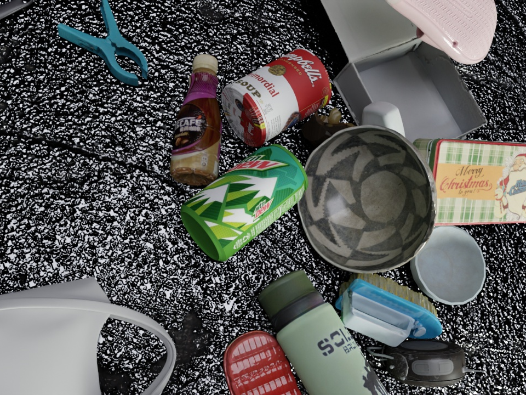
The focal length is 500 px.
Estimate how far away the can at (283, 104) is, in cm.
65.3
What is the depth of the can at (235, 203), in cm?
60.8
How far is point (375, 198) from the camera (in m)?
0.588
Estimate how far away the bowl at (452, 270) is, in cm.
67.9
